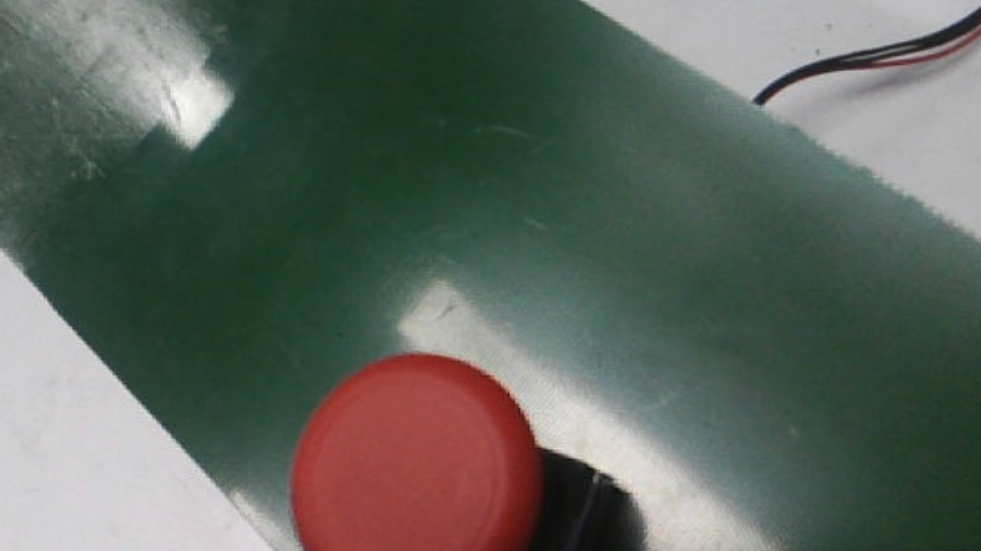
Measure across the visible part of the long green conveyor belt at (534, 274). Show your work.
Real size ~ 14.7 cm
Edge pixels: (258, 525), (731, 96)
Size in the image = sqrt((731 - 258)**2 + (525 - 96)**2) = 639 px
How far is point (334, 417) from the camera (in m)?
0.136
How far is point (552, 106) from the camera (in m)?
0.214
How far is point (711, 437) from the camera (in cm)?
18.6
